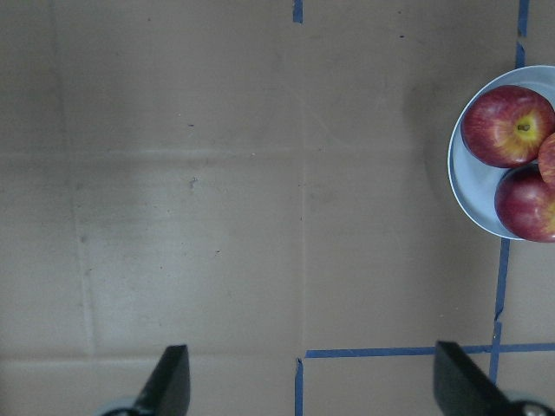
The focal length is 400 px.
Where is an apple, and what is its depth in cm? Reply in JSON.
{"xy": [506, 126], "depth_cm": 36.6}
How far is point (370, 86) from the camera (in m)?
0.426
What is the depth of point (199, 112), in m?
0.427
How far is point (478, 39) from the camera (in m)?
0.420
